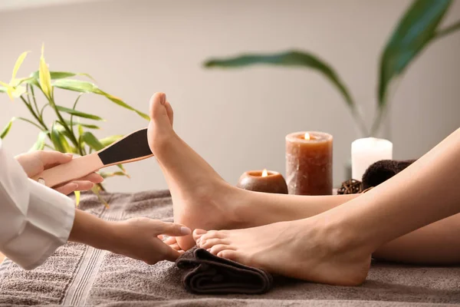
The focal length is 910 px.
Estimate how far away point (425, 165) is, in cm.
113.5
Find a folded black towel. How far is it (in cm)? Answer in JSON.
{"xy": [220, 275], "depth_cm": 116.8}
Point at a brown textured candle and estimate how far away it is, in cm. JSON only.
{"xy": [309, 163], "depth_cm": 146.3}
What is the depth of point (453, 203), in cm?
113.2
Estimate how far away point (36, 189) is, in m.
1.09
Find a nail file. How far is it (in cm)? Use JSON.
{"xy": [100, 159], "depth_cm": 130.1}
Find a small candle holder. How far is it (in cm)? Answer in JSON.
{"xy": [263, 182], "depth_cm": 140.0}
